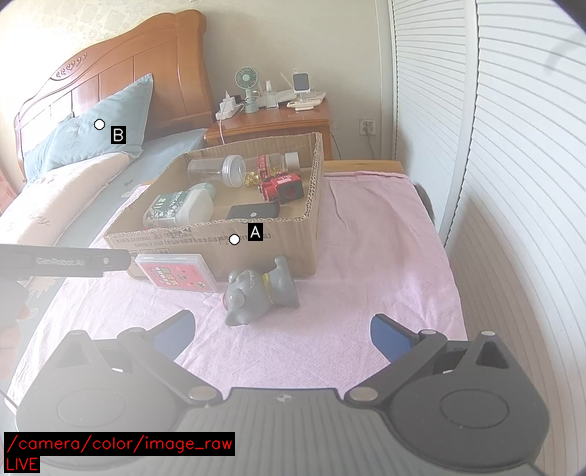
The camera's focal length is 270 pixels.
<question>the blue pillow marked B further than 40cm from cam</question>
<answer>yep</answer>
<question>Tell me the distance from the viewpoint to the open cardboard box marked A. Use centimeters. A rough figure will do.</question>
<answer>roughly 26cm</answer>
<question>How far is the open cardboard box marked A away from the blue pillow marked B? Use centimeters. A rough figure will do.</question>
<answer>roughly 113cm</answer>
